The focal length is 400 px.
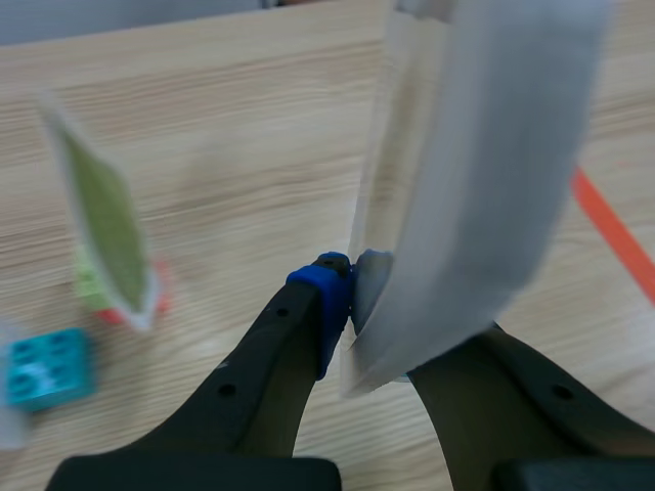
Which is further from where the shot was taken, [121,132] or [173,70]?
[173,70]

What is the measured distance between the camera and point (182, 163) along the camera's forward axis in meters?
0.29

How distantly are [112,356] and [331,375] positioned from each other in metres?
0.12

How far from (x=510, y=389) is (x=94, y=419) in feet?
0.68

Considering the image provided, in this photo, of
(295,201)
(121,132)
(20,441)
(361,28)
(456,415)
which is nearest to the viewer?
(456,415)

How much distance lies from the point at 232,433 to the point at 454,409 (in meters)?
0.07

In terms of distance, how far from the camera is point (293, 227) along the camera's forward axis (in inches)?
10.35

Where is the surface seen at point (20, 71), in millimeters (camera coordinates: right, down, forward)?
(-262, -155, 337)

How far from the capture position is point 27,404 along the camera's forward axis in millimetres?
196

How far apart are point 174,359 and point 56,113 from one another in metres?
0.23

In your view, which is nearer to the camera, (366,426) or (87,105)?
(366,426)

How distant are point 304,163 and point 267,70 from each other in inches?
4.28

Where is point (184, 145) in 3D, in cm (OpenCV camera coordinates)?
(-10.8, -8.0, 29.6)

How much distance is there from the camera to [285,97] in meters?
0.32

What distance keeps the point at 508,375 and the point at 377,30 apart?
0.36 m

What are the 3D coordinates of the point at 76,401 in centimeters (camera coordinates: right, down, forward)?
(-13.4, 7.8, 20.9)

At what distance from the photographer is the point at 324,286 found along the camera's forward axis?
0.14 meters

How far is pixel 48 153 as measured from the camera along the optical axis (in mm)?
292

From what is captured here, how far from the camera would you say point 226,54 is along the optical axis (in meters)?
0.35

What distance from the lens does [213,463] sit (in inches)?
2.19

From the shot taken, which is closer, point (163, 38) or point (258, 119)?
point (258, 119)

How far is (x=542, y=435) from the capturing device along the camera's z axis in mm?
78

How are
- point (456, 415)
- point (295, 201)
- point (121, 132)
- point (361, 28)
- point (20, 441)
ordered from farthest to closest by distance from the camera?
point (361, 28) > point (121, 132) > point (295, 201) > point (20, 441) > point (456, 415)
